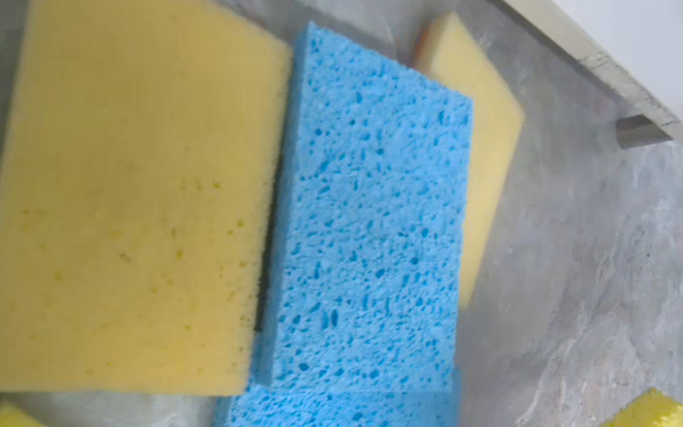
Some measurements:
Operator: Give me the range from the camera to point 242,213. In centimeters, please.
Robot: approx. 17.1 cm
Operator: Compute the depth of point 403,209 in camera coordinates. In centimeters, please.
Robot: approx. 19.2 cm
Operator: From where this photo was taken, how far away is point 455,406 (centimeters)?
Robot: approx. 23.0 cm
Operator: Tell me the distance from the viewpoint to point 82,46. In centimeters, please.
Robot: approx. 15.3 cm
Operator: Range to point 425,111 (centimeters)?
Robot: approx. 20.3 cm
Operator: Let me know whether point 200,280 is farther from the camera than 7.5 cm.
Robot: yes
Operator: Measure how far point 200,280 and point 403,209 are from each other. In centimeters, please.
Robot: approx. 7.8 cm
Operator: Camera-to-point 641,414 range (centimeters)?
Robot: approx. 16.4 cm
